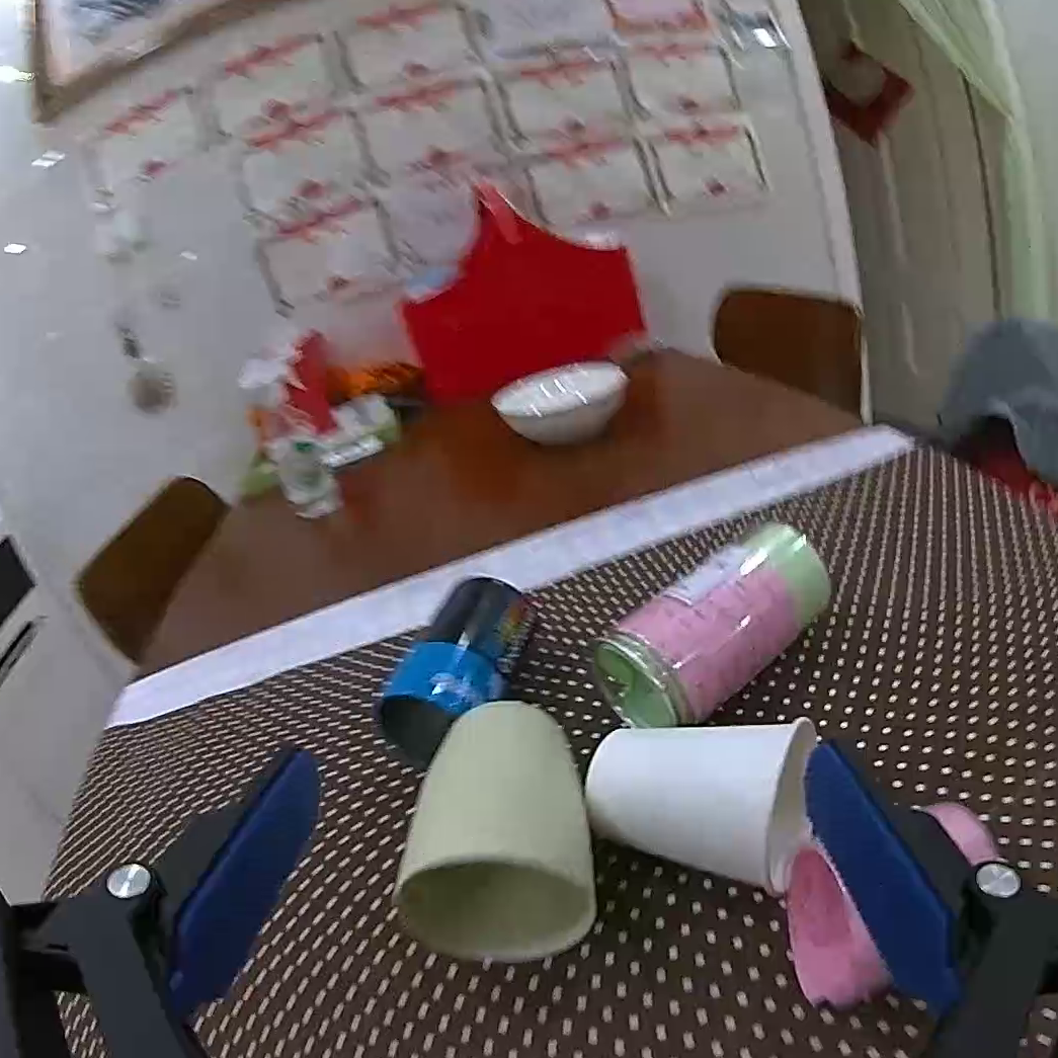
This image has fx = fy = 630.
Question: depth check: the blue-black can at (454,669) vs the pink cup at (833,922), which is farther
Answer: I'd go with the blue-black can.

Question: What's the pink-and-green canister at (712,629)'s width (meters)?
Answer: Around 0.066 meters across.

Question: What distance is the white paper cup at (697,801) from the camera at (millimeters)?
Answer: I'd say 226 millimeters.

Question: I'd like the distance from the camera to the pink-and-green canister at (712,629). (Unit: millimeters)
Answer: I'd say 306 millimeters.

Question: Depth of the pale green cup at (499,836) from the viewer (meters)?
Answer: 0.212 meters or so.

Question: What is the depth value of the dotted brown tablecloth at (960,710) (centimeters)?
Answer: The camera is 28.0 centimeters from the dotted brown tablecloth at (960,710).

